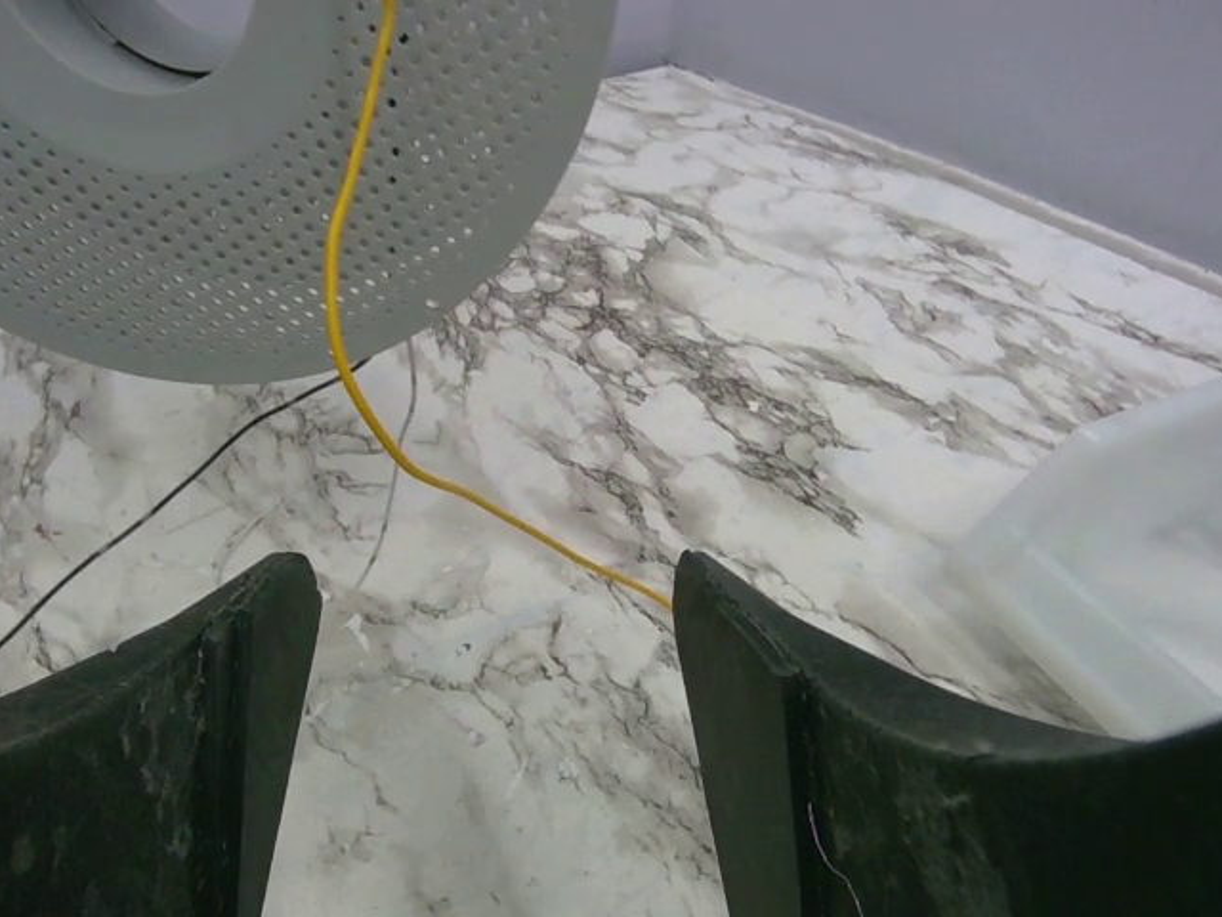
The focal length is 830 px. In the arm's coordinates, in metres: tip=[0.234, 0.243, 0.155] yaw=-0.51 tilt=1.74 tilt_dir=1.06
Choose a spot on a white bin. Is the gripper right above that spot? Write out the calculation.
White bin: at (1142, 564)
Where the gripper would land: (504, 905)
Error right in the picture ≈ 0.254 m
Error up in the picture ≈ 0.124 m
Picture right, in the arm's axes = (cos(yaw), sin(yaw)) = (cos(-0.51), sin(-0.51)) = (0.873, -0.488)
Picture up, in the arm's axes = (-sin(yaw), cos(yaw)) = (0.488, 0.873)
Move = error right × picture right + error up × picture up = 0.254 × (0.873, -0.488) + 0.124 × (0.488, 0.873) = (0.282, -0.016) m
Goal = tip + move = (0.234, 0.243) + (0.282, -0.016) = (0.516, 0.227) m
Length of the move = √(0.282² + (-0.016)²) = 0.282 m
Lined up (within 0.02 m)? 0.282 ≥ 0.02, so no
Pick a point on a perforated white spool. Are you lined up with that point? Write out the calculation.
Perforated white spool: at (96, 190)
Where the gripper would land: (504, 905)
Error right in the picture ≈ -0.092 m
Error up in the picture ≈ 0.082 m
Picture right, in the arm's axes = (cos(yaw), sin(yaw)) = (cos(-0.51), sin(-0.51)) = (0.873, -0.488)
Picture up, in the arm's axes = (-sin(yaw), cos(yaw)) = (0.488, 0.873)
Move = error right × picture right + error up × picture up = -0.092 × (0.873, -0.488) + 0.082 × (0.488, 0.873) = (-0.040, 0.116) m
Goal = tip + move = (0.234, 0.243) + (-0.040, 0.116) = (0.194, 0.359) m
Length of the move = √((-0.040)² + 0.116²) = 0.123 m
Lined up (within 0.02 m)? 0.123 ≥ 0.02, so no
